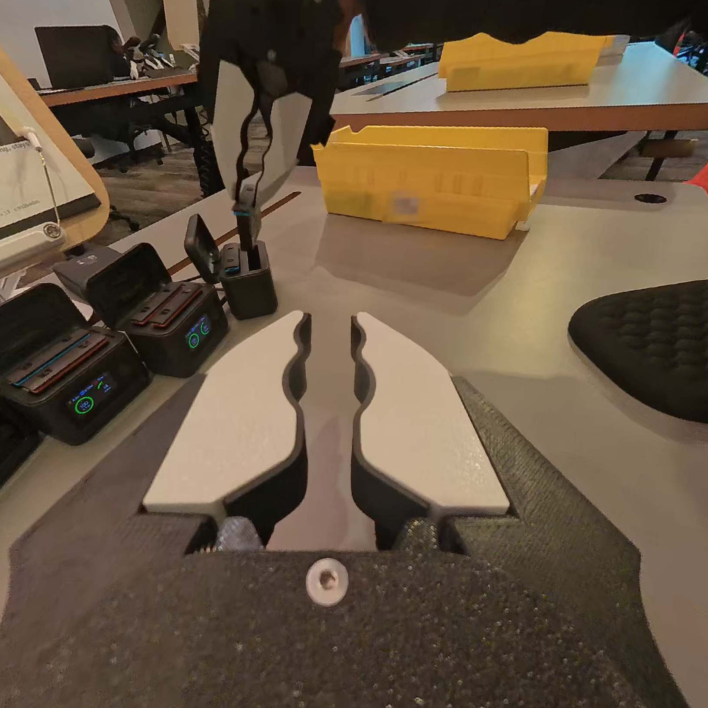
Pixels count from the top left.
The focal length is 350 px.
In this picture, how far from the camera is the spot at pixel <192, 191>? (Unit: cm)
Maybe 293.4cm.
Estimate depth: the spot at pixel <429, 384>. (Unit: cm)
The camera is 9.3cm from the spot at pixel <429, 384>.
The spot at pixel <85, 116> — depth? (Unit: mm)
Roughly 1321mm.
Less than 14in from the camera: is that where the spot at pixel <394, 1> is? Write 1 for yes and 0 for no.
1
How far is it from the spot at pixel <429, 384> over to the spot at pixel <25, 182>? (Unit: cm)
My estimate is 37.6cm.
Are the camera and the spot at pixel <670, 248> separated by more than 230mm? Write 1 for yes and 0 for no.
1
